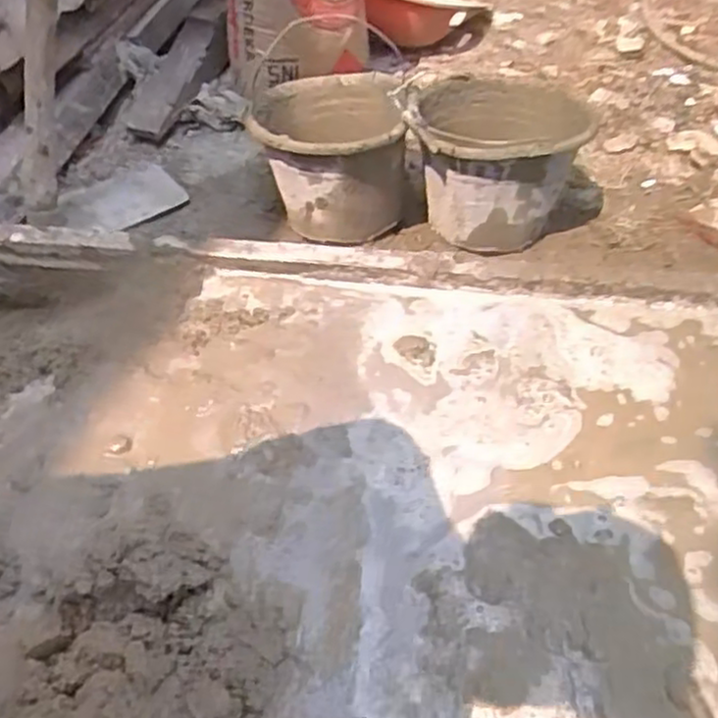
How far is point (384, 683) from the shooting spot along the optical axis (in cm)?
69.2

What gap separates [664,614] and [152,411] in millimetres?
588

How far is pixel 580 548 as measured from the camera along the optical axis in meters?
0.767

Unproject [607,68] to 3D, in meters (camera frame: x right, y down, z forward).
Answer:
(0.618, -0.722, 1.864)

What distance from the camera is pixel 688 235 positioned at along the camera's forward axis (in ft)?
4.488

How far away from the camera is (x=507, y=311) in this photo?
1.016m

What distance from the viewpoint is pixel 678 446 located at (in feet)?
2.815

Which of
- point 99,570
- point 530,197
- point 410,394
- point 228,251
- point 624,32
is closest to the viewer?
point 99,570

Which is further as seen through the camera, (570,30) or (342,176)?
(570,30)

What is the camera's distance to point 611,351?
961mm

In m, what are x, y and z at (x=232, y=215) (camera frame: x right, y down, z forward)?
(-0.230, -0.262, 1.370)

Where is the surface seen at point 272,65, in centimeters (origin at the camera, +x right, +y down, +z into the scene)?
(-16.8, -56.8, 145.0)

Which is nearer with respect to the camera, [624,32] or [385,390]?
[385,390]

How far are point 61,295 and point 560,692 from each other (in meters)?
0.879

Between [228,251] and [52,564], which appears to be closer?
[52,564]

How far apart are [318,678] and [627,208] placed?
1083 millimetres

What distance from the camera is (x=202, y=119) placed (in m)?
1.551

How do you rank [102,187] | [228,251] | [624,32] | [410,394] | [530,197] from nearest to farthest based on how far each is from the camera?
[410,394], [228,251], [530,197], [102,187], [624,32]

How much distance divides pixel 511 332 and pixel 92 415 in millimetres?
534

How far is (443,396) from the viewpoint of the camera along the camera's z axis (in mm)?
907

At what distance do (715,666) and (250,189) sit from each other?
1075 mm

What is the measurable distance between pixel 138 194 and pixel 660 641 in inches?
43.85

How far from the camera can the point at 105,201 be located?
136.3 cm
